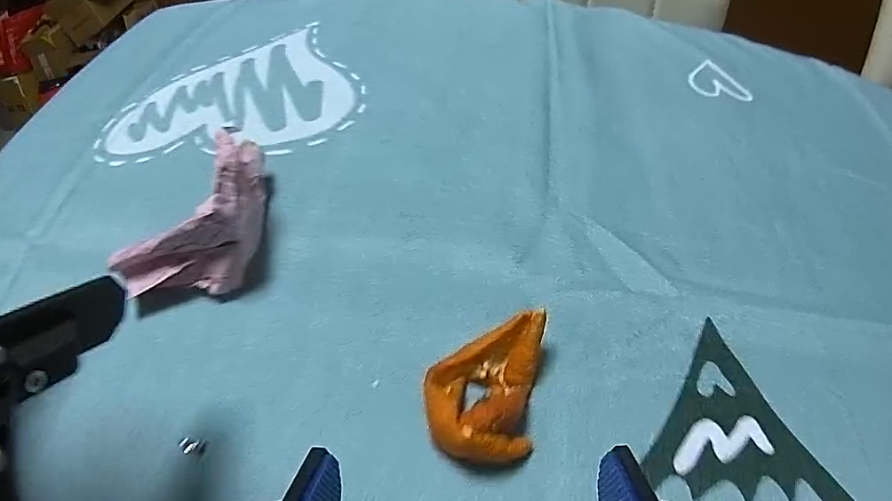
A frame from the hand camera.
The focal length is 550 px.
Input: A person stands in front of the camera, facing it. Which of their hands, right or left, is nearer to the pink paper seen at (221, 232)?
Output: right
Input: Which side of the photo is the pink paper seen at (221, 232) on, left or right?
Output: left
